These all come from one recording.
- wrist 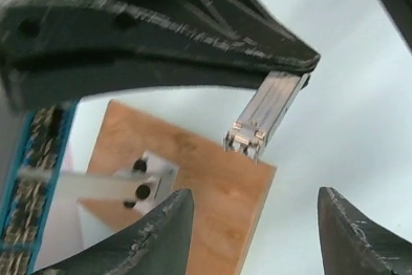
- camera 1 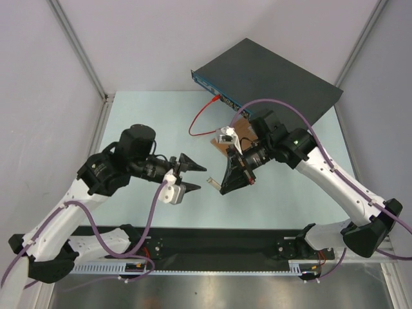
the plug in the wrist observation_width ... 15 mm
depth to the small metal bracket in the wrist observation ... 615 mm
